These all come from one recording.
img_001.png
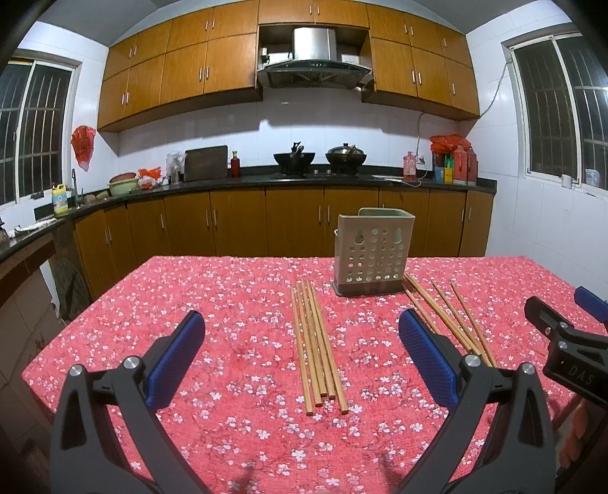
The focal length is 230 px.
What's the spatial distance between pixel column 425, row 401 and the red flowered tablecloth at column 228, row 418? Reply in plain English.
Measured in 3D, the distance from pixel column 425, row 401 to the red flowered tablecloth at column 228, row 418 is 20.3 centimeters.
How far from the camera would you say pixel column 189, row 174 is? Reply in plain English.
In this image, the depth of pixel column 189, row 174 is roughly 184.3 centimeters.
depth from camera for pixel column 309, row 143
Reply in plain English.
Pixel column 309, row 143 appears at a camera distance of 188.6 centimeters.
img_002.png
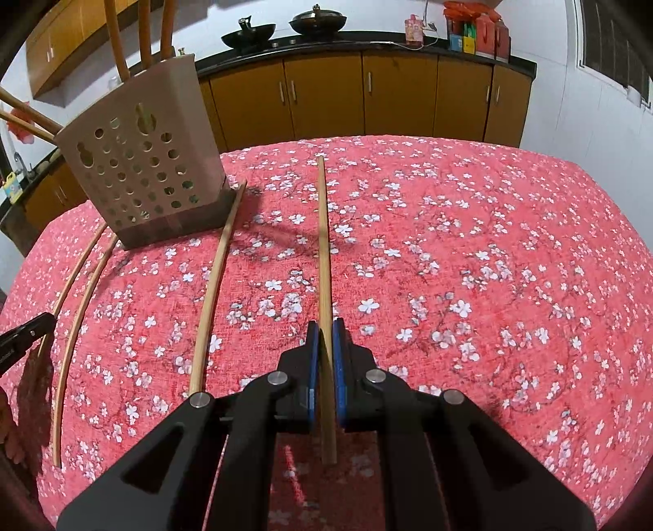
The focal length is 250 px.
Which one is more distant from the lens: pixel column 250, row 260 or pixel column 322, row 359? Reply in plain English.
Looking at pixel column 250, row 260 and pixel column 322, row 359, the one further back is pixel column 250, row 260.
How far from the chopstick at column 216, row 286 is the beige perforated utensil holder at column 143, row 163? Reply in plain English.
The 3D distance between the beige perforated utensil holder at column 143, row 163 and the chopstick at column 216, row 286 comes to 11.1 centimeters.
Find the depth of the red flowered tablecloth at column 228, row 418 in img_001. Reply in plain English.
The red flowered tablecloth at column 228, row 418 in img_001 has a depth from the camera of 17.5 centimeters.
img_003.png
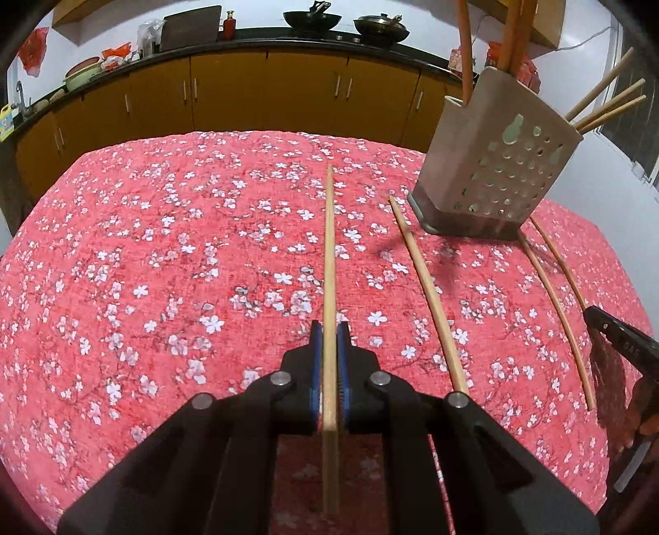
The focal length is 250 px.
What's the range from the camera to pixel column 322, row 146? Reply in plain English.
The photo places pixel column 322, row 146 at a depth of 26.7 centimeters.
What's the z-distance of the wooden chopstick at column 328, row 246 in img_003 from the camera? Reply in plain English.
The camera is separated from the wooden chopstick at column 328, row 246 in img_003 by 16.4 centimeters.
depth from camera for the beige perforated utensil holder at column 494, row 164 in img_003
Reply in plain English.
The beige perforated utensil holder at column 494, row 164 in img_003 has a depth from the camera of 14.6 centimeters.
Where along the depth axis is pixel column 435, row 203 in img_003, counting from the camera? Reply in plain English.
Seen from the camera, pixel column 435, row 203 in img_003 lies at a depth of 18.6 centimeters.
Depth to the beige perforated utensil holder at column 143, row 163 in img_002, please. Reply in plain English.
From the look of it, the beige perforated utensil holder at column 143, row 163 in img_002 is 13.9 centimeters from the camera.
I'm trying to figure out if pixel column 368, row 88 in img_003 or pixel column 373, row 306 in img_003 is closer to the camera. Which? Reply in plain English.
Weighing pixel column 368, row 88 in img_003 against pixel column 373, row 306 in img_003 for camera distance, the nearer is pixel column 373, row 306 in img_003.
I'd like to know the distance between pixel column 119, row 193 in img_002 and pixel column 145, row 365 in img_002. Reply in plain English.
The 3D distance between pixel column 119, row 193 in img_002 and pixel column 145, row 365 in img_002 comes to 14.0 centimeters.
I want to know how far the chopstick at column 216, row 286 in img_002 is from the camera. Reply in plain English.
The distance between the lens and the chopstick at column 216, row 286 in img_002 is 15.4 centimeters.
